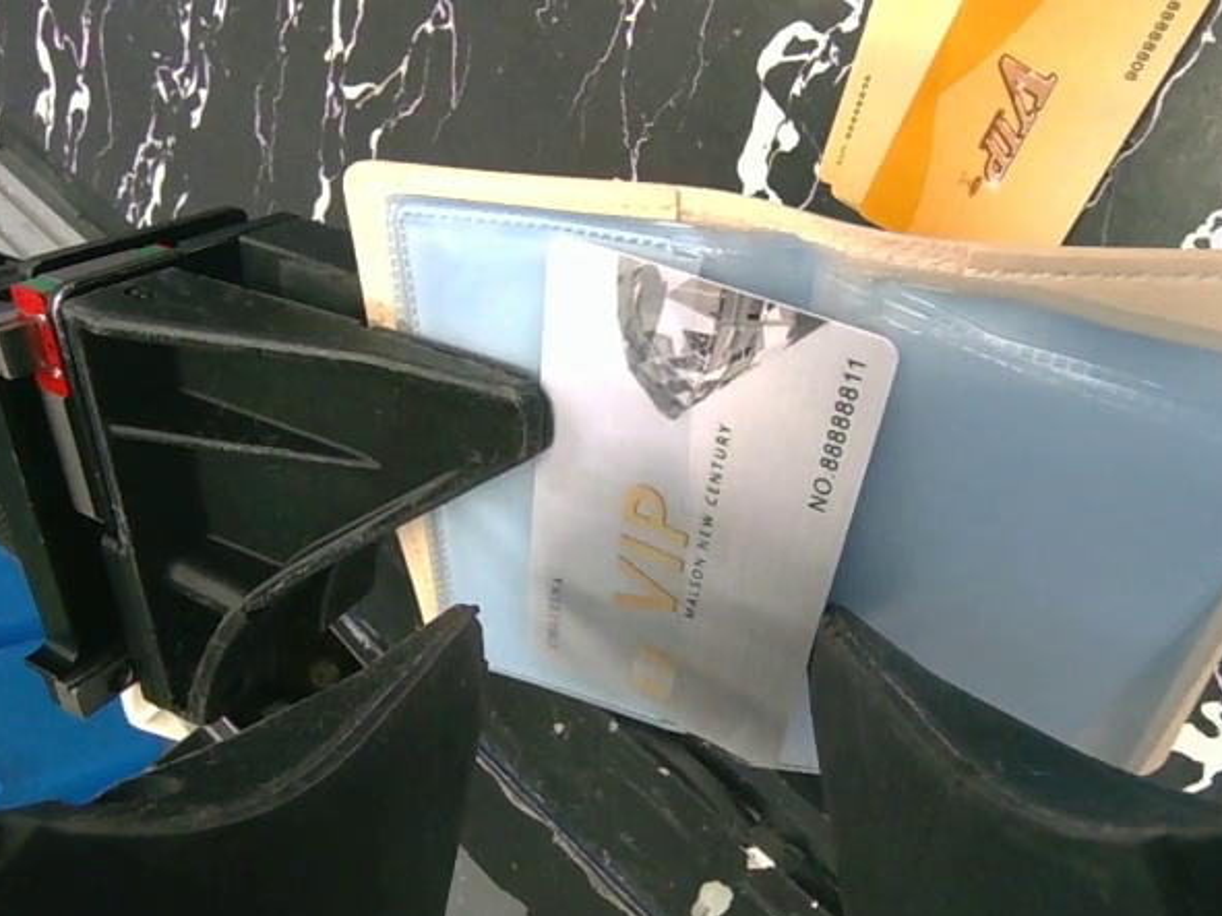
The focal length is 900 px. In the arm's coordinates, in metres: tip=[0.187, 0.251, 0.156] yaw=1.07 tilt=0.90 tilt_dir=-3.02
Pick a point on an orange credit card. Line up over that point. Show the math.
Orange credit card: pixel (997, 92)
Spot straight below the gripper: (665, 610)
Error right in the picture ≈ 0.015 m
Error up in the picture ≈ 0.108 m
Picture right, in the arm's axes = (cos(yaw), sin(yaw)) = (cos(1.07), sin(1.07)) = (0.480, 0.877)
Picture up, in the arm's axes = (-sin(yaw), cos(yaw)) = (-0.877, 0.480)
Move = error right × picture right + error up × picture up = 0.015 × (0.480, 0.877) + 0.108 × (-0.877, 0.480) = (-0.088, 0.065) m
Target = tip + move = (0.187, 0.251) + (-0.088, 0.065) = (0.099, 0.316) m
Length of the move = √((-0.088)² + 0.065²) = 0.109 m
Lined up before moving (within 0.02 m)? 0.109 ≥ 0.02, so no
